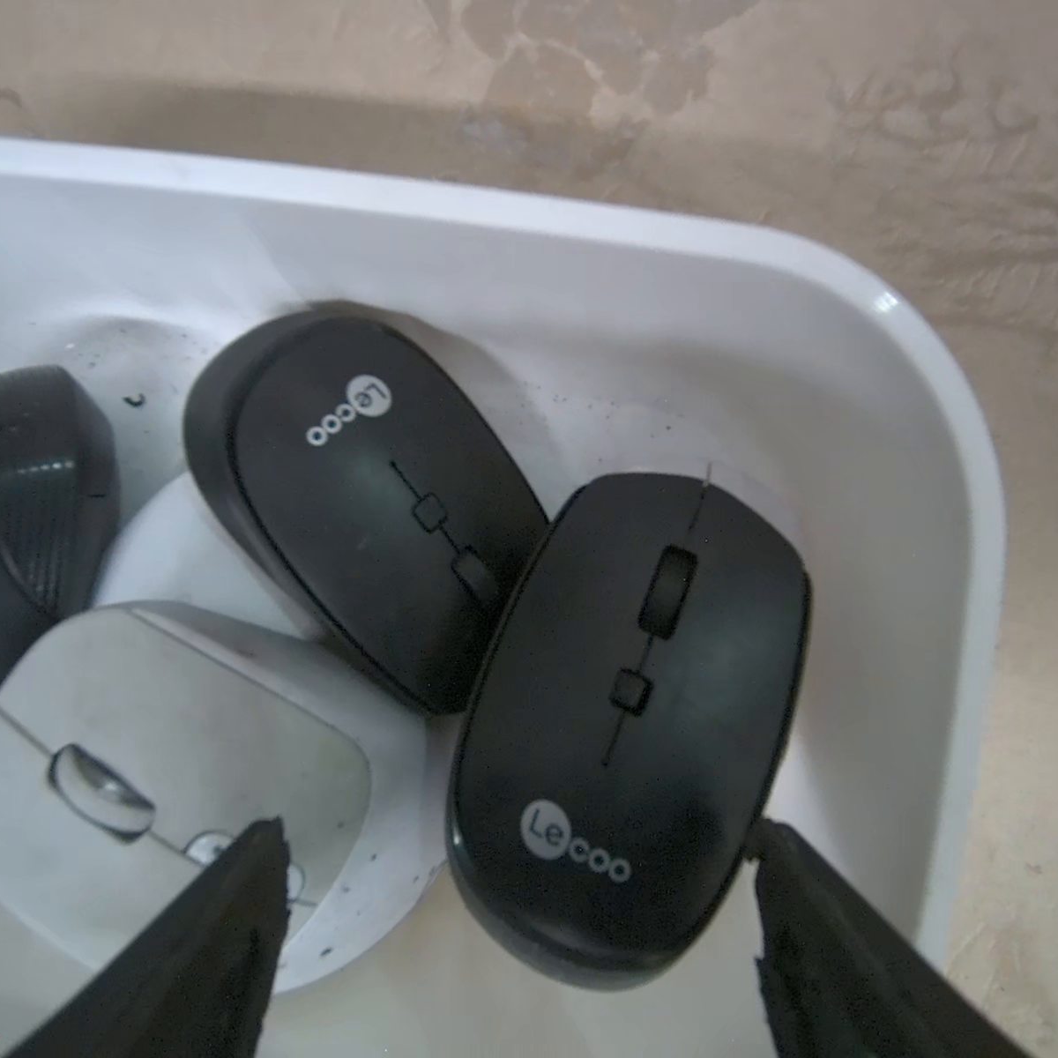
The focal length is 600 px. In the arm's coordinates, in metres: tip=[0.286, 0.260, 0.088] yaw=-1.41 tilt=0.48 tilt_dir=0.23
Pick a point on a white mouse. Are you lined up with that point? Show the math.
White mouse: pixel (143, 751)
Going straight down, the gripper lands at: (526, 828)
Error right in the picture: about -0.074 m
Error up in the picture: about 0.010 m
Picture right, in the arm's axes = (cos(yaw), sin(yaw)) = (cos(-1.41), sin(-1.41)) = (0.160, -0.987)
Picture up, in the arm's axes = (-sin(yaw), cos(yaw)) = (0.987, 0.160)
Move = error right * picture right + error up * picture up = -0.074 * (0.160, -0.987) + 0.010 * (0.987, 0.160) = (-0.002, 0.075) m
Goal = tip + move = (0.286, 0.260) + (-0.002, 0.075) = (0.284, 0.335) m
Distance to move = sqrt((-0.002)^2 + 0.075^2) = 0.075 m
Lined up (within 0.02 m)? 0.075 >= 0.02, so no
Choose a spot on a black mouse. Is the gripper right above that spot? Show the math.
Black mouse: pixel (635, 725)
Going straight down, the gripper lands at: (526, 828)
Error right in the picture: about 0.020 m
Error up in the picture: about 0.017 m
Picture right, in the arm's axes = (cos(yaw), sin(yaw)) = (cos(-1.41), sin(-1.41)) = (0.160, -0.987)
Picture up, in the arm's axes = (-sin(yaw), cos(yaw)) = (0.987, 0.160)
Move = error right * picture right + error up * picture up = 0.020 * (0.160, -0.987) + 0.017 * (0.987, 0.160) = (0.020, -0.017) m
Goal = tip + move = (0.286, 0.260) + (0.020, -0.017) = (0.306, 0.243) m
Distance to move = sqrt(0.020^2 + (-0.017)^2) = 0.026 m
Lined up (within 0.02 m)? 0.026 >= 0.02, so no
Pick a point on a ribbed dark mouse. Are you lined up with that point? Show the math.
Ribbed dark mouse: pixel (5, 513)
Going straight down, the gripper lands at: (526, 828)
Error right in the picture: about -0.114 m
Error up in the picture: about 0.053 m
Picture right, in the arm's axes = (cos(yaw), sin(yaw)) = (cos(-1.41), sin(-1.41)) = (0.160, -0.987)
Picture up, in the arm's axes = (-sin(yaw), cos(yaw)) = (0.987, 0.160)
Move = error right * picture right + error up * picture up = -0.114 * (0.160, -0.987) + 0.053 * (0.987, 0.160) = (0.034, 0.121) m
Goal = tip + move = (0.286, 0.260) + (0.034, 0.121) = (0.320, 0.381) m
Distance to move = sqrt(0.034^2 + 0.121^2) = 0.126 m
Lined up (within 0.02 m)? 0.126 >= 0.02, so no
